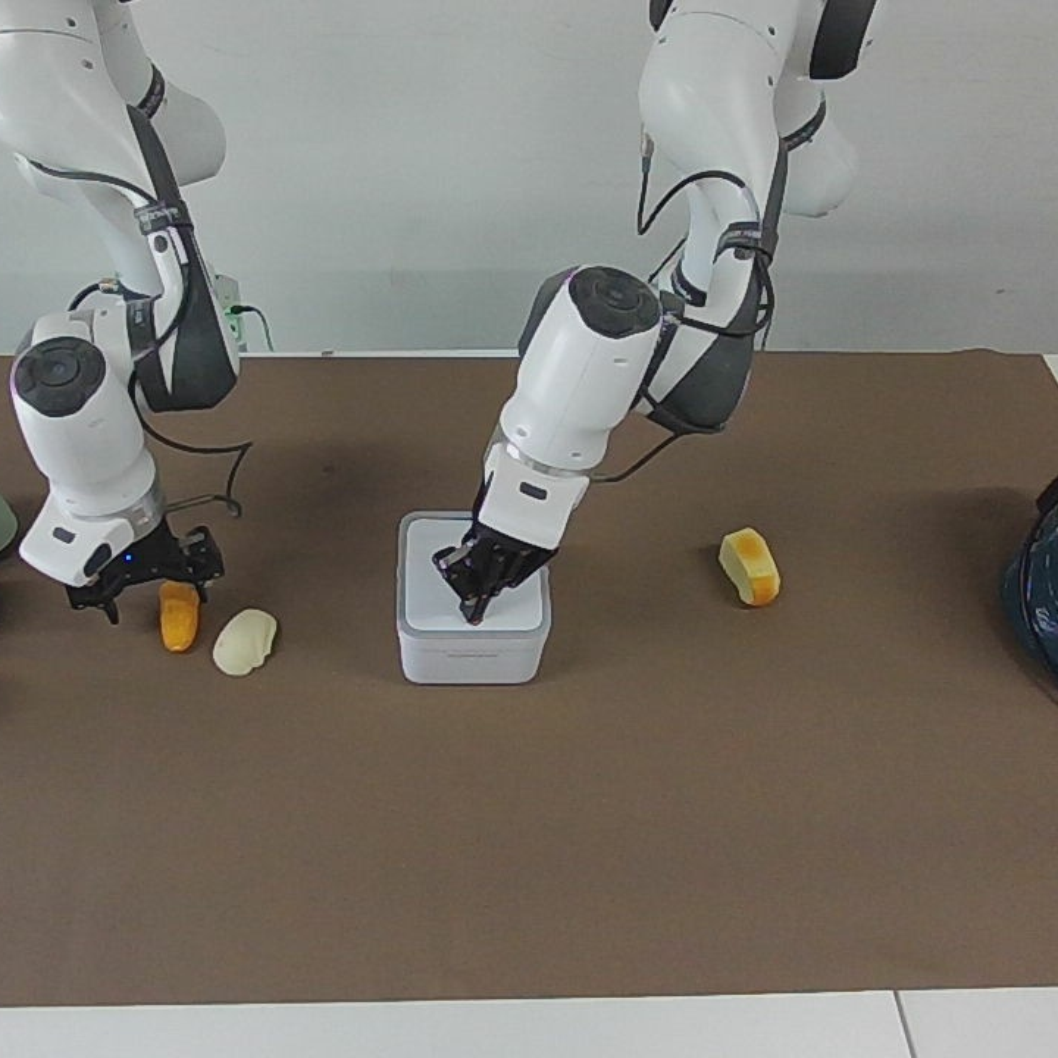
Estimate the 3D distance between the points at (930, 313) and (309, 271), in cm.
140.2
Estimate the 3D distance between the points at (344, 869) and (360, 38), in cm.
132.3
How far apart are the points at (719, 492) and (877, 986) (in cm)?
55.2
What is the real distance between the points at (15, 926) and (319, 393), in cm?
70.2
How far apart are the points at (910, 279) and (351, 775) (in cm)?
175.3
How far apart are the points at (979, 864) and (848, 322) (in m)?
1.50
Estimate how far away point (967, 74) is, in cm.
161.4
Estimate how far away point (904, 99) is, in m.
1.63
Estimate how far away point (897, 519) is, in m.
1.09
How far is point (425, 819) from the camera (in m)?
0.87
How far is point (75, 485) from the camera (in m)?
0.74
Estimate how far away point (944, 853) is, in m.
0.86
